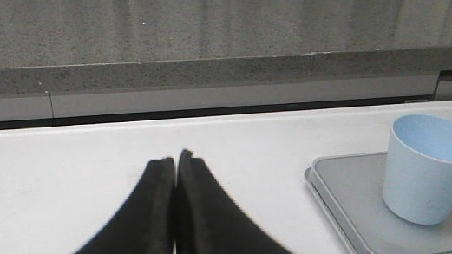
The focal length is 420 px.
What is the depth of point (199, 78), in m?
0.598
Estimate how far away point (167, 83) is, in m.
0.596
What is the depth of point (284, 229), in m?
0.442
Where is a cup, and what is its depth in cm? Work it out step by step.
Position in the image: (418, 174)
Endpoints: (417, 114), (417, 223)
Span in the image = 223 - 114 = 109 px
True span ~ 10.0 cm
Depth = focal length * true span / span in the image = 420 * 10.0 / 109 = 38.5 cm
